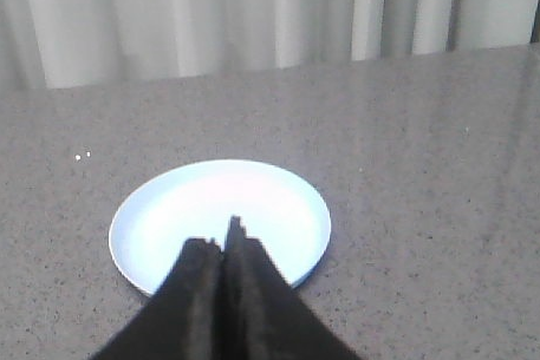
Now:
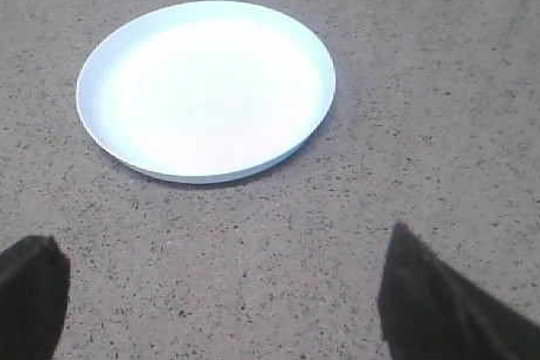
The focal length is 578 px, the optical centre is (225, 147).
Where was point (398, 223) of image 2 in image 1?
[391, 351]
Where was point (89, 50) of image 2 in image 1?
[120, 201]
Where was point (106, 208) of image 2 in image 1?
hidden
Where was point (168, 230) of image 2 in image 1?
hidden
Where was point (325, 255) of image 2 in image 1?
out of view
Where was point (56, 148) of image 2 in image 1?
[88, 283]
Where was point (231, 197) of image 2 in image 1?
hidden
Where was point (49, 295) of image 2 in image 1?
on the gripper
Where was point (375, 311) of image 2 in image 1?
out of view
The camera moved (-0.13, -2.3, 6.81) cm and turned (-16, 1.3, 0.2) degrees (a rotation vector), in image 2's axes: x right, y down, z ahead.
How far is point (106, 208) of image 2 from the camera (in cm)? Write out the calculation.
Same point in image 1: hidden, so can't triangulate
Depth ≈ 36.7 cm
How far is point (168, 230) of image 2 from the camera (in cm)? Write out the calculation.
Same point in image 1: hidden, so can't triangulate
Depth ≈ 35.3 cm
